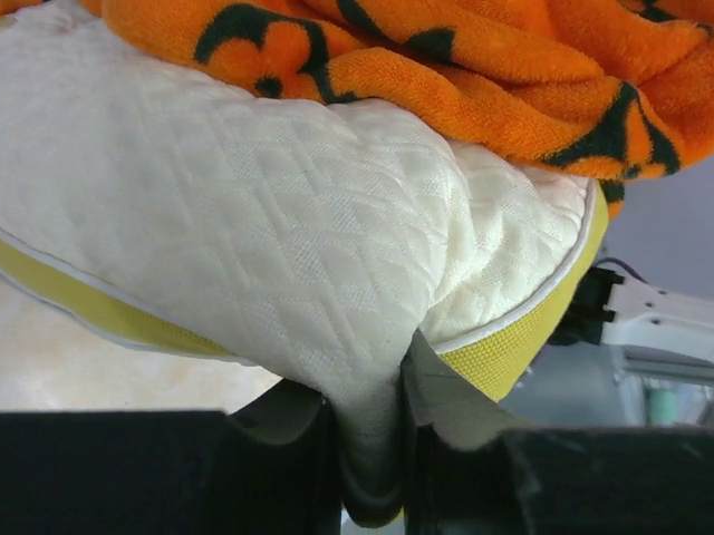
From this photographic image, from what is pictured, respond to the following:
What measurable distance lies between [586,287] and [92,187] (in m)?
0.52

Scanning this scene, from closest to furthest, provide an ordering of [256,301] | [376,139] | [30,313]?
[256,301] < [376,139] < [30,313]

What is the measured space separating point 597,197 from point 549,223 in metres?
0.03

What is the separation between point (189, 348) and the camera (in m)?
0.12

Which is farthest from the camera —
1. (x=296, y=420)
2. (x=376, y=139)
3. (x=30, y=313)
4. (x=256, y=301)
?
(x=30, y=313)

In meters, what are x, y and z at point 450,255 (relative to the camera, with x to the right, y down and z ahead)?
(0.026, -0.003, 0.133)

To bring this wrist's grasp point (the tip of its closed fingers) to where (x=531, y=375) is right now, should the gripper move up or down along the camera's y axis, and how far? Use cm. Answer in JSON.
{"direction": "down", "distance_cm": 13.4}

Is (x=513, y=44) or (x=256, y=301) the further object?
(x=513, y=44)

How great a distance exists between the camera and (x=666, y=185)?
0.71 m

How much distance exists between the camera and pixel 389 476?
101mm

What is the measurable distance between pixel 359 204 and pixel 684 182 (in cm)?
76.4

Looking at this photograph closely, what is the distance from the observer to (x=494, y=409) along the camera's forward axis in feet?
0.26

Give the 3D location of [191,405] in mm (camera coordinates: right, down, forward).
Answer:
(-134, 111, 393)

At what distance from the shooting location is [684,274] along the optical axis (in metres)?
0.74

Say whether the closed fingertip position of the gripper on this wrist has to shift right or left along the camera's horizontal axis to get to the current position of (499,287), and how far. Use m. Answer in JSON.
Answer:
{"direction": "right", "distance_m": 0.037}

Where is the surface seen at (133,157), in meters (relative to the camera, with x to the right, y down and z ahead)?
(-0.057, -0.028, 0.123)

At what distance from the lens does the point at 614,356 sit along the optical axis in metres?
0.80

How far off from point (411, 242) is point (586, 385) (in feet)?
2.50

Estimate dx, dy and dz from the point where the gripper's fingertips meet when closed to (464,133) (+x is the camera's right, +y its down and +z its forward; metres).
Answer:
(0.029, -0.062, 0.002)

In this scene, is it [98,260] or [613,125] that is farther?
[613,125]

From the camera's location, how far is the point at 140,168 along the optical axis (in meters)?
0.12

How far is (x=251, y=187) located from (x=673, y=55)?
0.15 metres

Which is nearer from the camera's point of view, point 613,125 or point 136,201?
point 136,201

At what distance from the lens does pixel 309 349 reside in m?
0.10

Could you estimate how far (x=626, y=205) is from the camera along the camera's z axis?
2.522ft

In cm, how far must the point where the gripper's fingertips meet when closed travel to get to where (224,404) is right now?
30.0
